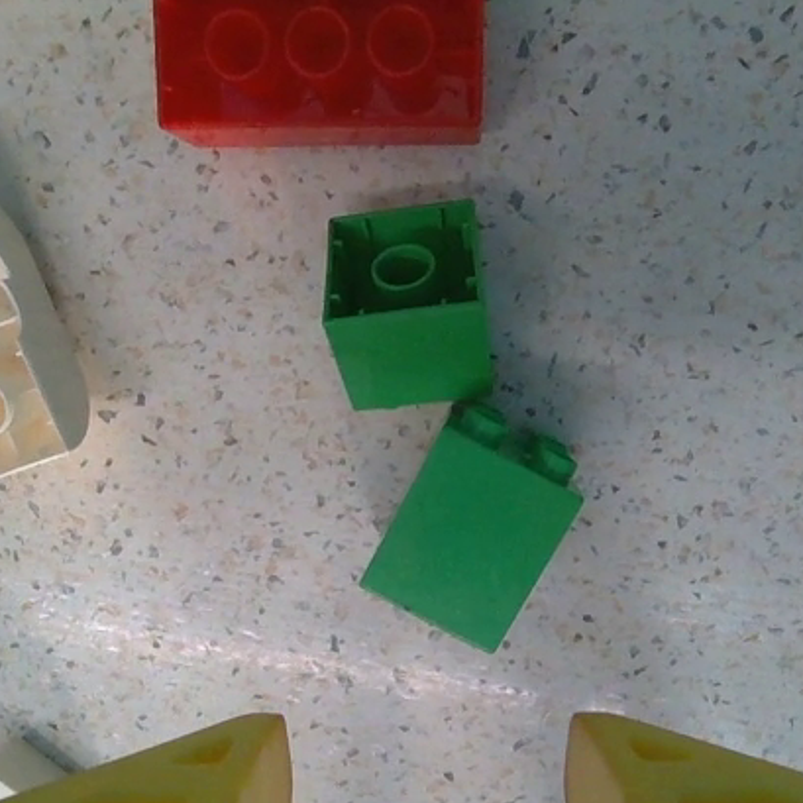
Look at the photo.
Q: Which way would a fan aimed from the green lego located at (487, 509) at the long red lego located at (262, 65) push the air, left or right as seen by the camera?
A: Left
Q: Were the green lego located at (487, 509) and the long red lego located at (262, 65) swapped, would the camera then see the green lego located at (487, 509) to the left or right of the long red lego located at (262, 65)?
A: Left
